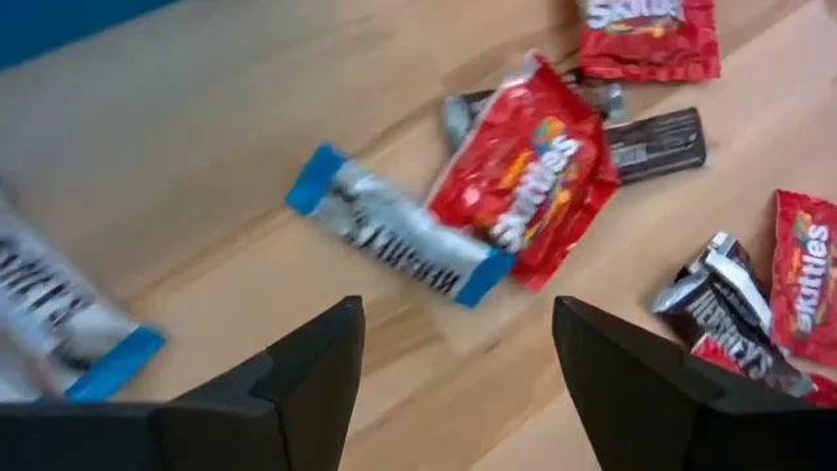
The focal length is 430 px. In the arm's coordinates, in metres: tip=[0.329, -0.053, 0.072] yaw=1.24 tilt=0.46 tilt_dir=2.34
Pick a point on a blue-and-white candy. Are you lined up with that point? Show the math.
Blue-and-white candy: pixel (391, 236)
Spot straight below the gripper: (407, 293)
Error right in the picture ≈ -0.008 m
Error up in the picture ≈ 0.025 m
Picture right, in the arm's axes = (cos(yaw), sin(yaw)) = (cos(1.24), sin(1.24)) = (0.325, 0.946)
Picture up, in the arm's axes = (-sin(yaw), cos(yaw)) = (-0.946, 0.325)
Move = error right × picture right + error up × picture up = -0.008 × (0.325, 0.946) + 0.025 × (-0.946, 0.325) = (-0.026, 0.001) m
New position = tip + move = (0.329, -0.053) + (-0.026, 0.001) = (0.303, -0.052) m
Distance to move = √((-0.026)² + 0.001²) = 0.026 m
Lined up (within 0.02 m)? 0.026 ≥ 0.02, so no
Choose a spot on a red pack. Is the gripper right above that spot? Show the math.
Red pack: pixel (536, 170)
Spot straight below the gripper: (407, 293)
Error right in the picture ≈ 0.052 m
Error up in the picture ≈ 0.052 m
Picture right, in the arm's axes = (cos(yaw), sin(yaw)) = (cos(1.24), sin(1.24)) = (0.325, 0.946)
Picture up, in the arm's axes = (-sin(yaw), cos(yaw)) = (-0.946, 0.325)
Move = error right × picture right + error up × picture up = 0.052 × (0.325, 0.946) + 0.052 × (-0.946, 0.325) = (-0.032, 0.066) m
New position = tip + move = (0.329, -0.053) + (-0.032, 0.066) = (0.297, 0.013) m
Distance to move = √((-0.032)² + 0.066²) = 0.073 m
Lined up (within 0.02 m)? 0.073 ≥ 0.02, so no
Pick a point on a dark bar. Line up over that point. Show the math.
Dark bar: pixel (654, 144)
Spot straight below the gripper: (407, 293)
Error right in the picture ≈ 0.118 m
Error up in the picture ≈ 0.069 m
Picture right, in the arm's axes = (cos(yaw), sin(yaw)) = (cos(1.24), sin(1.24)) = (0.325, 0.946)
Picture up, in the arm's axes = (-sin(yaw), cos(yaw)) = (-0.946, 0.325)
Move = error right × picture right + error up × picture up = 0.118 × (0.325, 0.946) + 0.069 × (-0.946, 0.325) = (-0.027, 0.134) m
New position = tip + move = (0.329, -0.053) + (-0.027, 0.134) = (0.302, 0.081) m
Distance to move = √((-0.027)² + 0.134²) = 0.137 m
Lined up before moving (within 0.02 m)? 0.137 ≥ 0.02, so no
